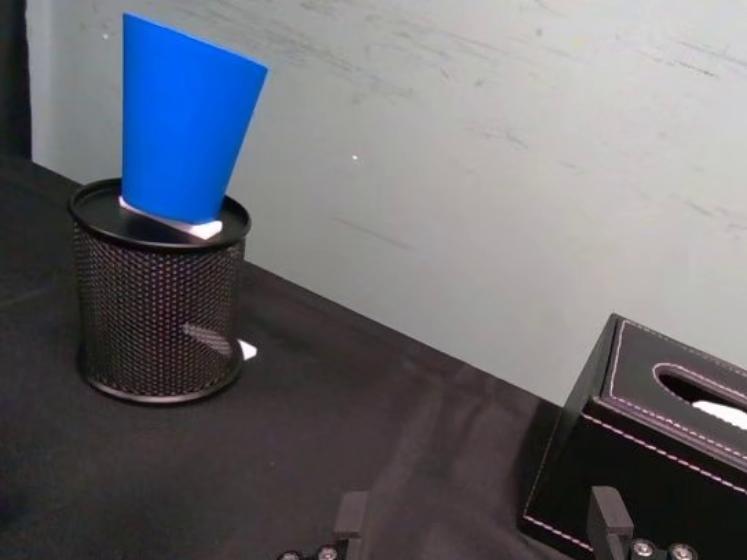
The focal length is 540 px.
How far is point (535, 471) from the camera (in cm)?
34.5
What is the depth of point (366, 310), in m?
0.791
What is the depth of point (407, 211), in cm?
71.1
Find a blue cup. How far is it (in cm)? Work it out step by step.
Position in the image: (190, 92)
Edge pixels: (138, 210), (197, 38)
Size in the image = √((197 - 138)² + (210 - 38)²) = 182 px
True size ≈ 8.4 cm
Distance = focal length · true size / size in the image = 540 · 8.4 / 182 = 24.9 cm
